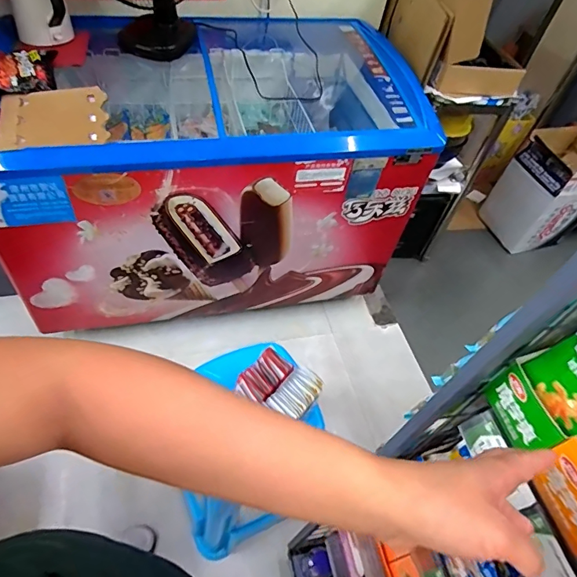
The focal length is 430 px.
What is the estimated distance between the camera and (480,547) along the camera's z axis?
0.268m

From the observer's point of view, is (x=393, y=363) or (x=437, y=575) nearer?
(x=437, y=575)

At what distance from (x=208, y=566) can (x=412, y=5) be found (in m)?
1.840

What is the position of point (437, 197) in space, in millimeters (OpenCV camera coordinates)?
(604, -380, 1798)

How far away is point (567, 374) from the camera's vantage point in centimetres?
38.9

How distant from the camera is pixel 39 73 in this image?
1.037 meters

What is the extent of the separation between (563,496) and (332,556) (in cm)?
75.5

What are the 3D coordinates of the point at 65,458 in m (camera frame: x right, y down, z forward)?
(-0.657, 0.492, 1.283)

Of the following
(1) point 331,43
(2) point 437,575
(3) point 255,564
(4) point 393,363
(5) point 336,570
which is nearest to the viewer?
(2) point 437,575

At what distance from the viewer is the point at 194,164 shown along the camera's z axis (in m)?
1.032

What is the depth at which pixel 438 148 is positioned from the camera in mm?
1213

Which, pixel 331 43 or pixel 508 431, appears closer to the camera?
pixel 508 431

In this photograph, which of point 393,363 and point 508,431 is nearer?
point 508,431

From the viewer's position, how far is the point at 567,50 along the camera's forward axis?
202.1cm

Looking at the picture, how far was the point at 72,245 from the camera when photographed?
1.154 m

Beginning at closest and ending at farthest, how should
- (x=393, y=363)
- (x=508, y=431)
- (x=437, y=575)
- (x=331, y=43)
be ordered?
1. (x=508, y=431)
2. (x=437, y=575)
3. (x=331, y=43)
4. (x=393, y=363)

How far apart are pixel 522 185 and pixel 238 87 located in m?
1.419

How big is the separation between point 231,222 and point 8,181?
572 mm

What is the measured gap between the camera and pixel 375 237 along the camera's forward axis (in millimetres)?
1476

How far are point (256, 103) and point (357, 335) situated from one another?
97.3 centimetres

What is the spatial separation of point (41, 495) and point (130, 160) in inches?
38.90

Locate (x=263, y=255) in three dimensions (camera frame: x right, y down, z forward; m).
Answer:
(-0.083, -0.112, 1.404)

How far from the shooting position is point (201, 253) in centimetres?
130.5
